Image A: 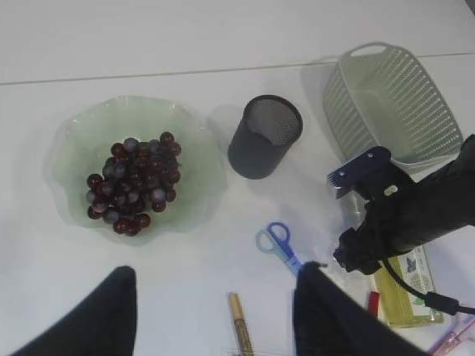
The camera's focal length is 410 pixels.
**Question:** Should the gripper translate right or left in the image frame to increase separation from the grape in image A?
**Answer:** right

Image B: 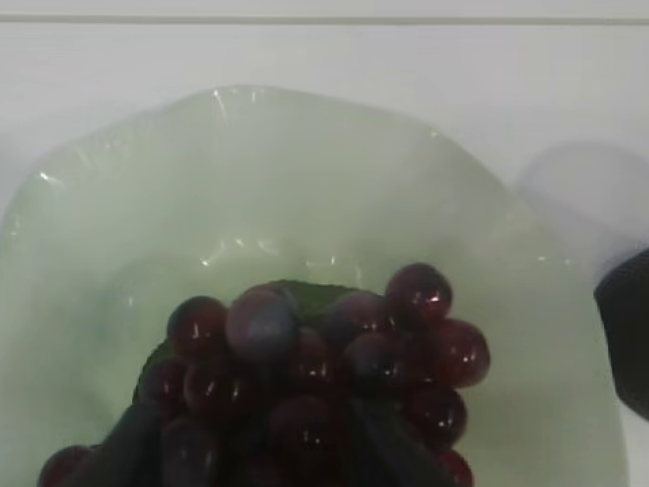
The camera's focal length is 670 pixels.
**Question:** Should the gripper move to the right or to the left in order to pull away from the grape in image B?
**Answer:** right

